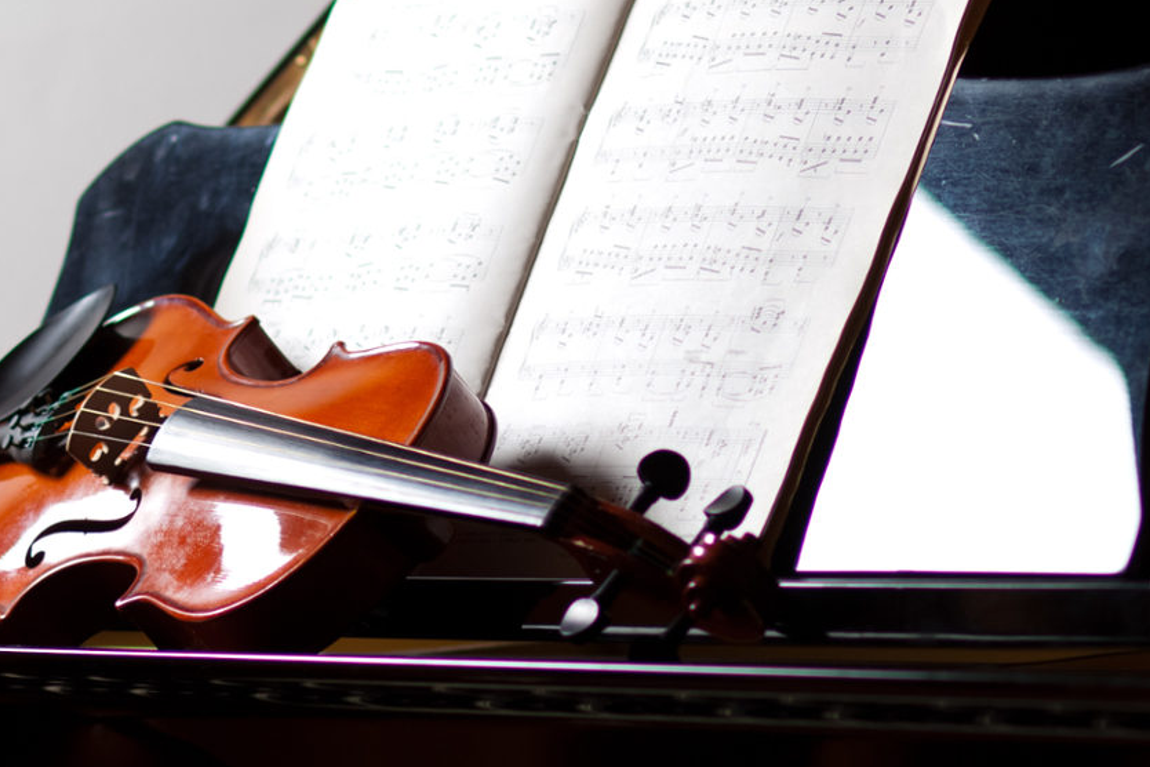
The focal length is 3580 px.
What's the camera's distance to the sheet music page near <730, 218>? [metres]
About 1.85 m.
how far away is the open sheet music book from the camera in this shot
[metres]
About 1.92 m.
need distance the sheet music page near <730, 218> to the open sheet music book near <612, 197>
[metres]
About 0.08 m.
